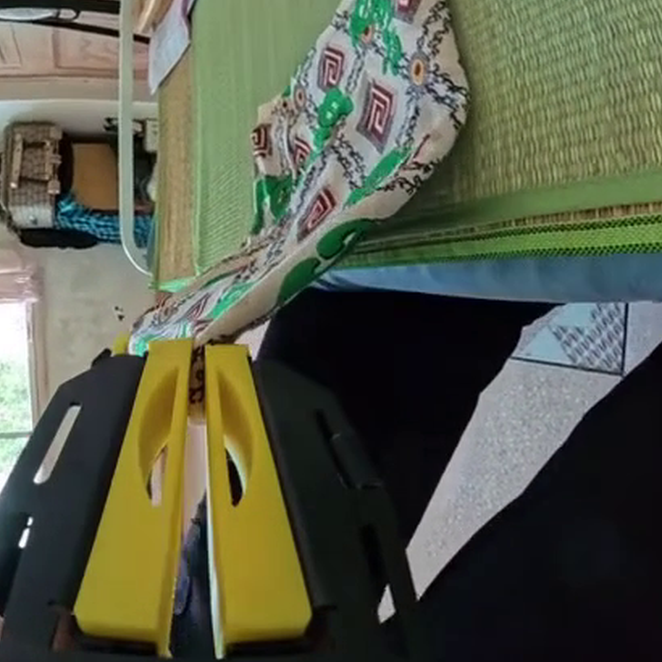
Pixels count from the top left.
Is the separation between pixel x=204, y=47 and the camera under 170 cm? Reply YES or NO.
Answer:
YES
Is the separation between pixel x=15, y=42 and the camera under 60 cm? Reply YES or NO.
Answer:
NO
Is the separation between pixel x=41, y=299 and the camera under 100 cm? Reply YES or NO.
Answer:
NO
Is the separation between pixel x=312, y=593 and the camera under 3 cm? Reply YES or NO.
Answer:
NO
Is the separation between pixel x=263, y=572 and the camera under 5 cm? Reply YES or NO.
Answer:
NO
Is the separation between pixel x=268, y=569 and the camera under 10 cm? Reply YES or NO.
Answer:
YES
